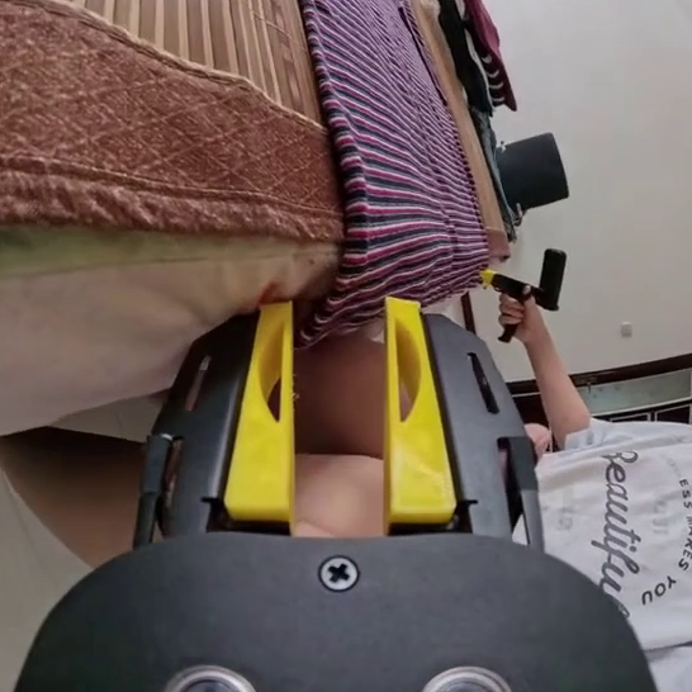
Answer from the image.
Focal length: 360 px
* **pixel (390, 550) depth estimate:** 5 centimeters
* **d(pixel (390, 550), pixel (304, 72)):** 22 centimeters
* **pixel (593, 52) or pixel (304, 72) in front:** pixel (304, 72)
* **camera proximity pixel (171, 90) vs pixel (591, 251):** pixel (171, 90)
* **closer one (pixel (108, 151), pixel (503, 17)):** pixel (108, 151)
